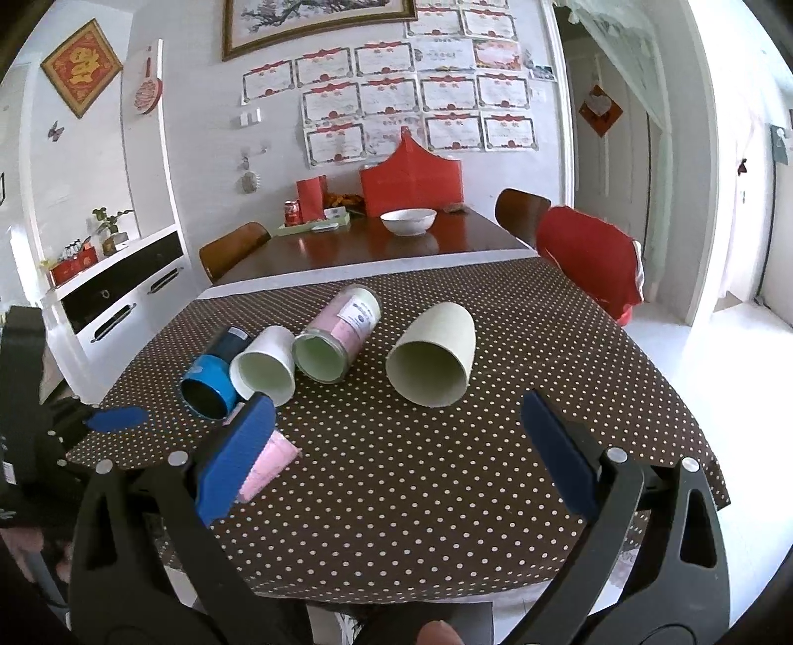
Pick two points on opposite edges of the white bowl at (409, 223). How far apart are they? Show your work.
Physical size ≈ 15.0 cm
Edge pixels: (383, 224), (434, 220)
Apparent size = √((434 - 383)² + (224 - 220)²) = 51 px
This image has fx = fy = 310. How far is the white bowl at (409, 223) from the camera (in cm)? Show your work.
Distance = focal length · physical size / apparent size = 310 · 15.0 / 51 = 91.2 cm
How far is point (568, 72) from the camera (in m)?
1.649
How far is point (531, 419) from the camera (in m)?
0.099
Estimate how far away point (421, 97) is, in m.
1.170
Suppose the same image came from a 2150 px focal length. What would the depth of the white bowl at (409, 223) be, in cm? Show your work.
Distance = focal length · physical size / apparent size = 2150 · 15.0 / 51 = 632.4 cm
